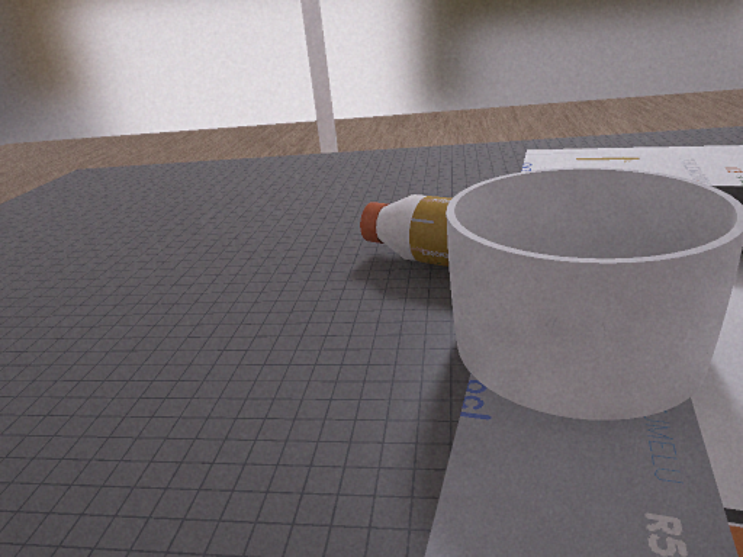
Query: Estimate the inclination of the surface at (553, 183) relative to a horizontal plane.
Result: about 90 deg
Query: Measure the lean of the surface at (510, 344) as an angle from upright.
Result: about 3 deg
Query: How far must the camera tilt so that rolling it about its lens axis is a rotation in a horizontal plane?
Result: about 64 deg
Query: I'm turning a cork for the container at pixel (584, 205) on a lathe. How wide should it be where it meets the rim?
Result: about 5 in
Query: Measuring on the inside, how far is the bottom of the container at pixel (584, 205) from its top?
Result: about 3 in
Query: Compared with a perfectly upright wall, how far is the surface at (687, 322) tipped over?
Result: about 2 deg
